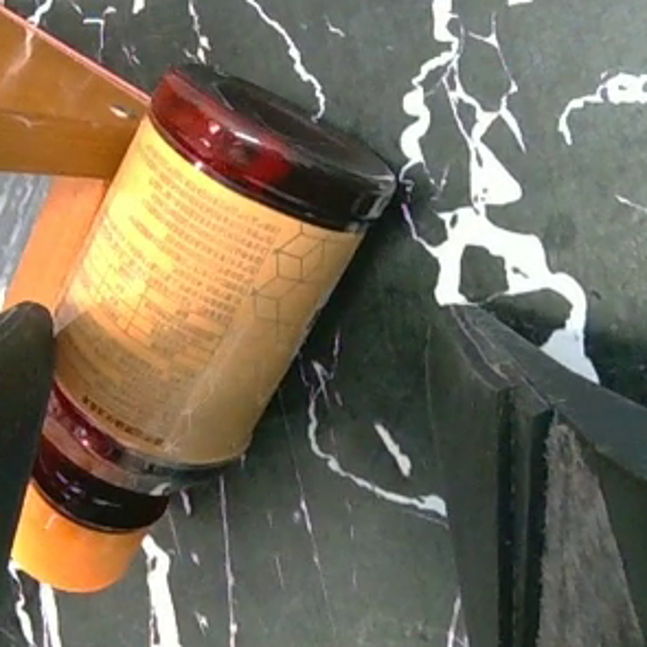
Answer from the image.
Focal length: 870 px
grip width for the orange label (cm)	4.0
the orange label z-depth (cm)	13.5
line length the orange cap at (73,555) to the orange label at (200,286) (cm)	6.4
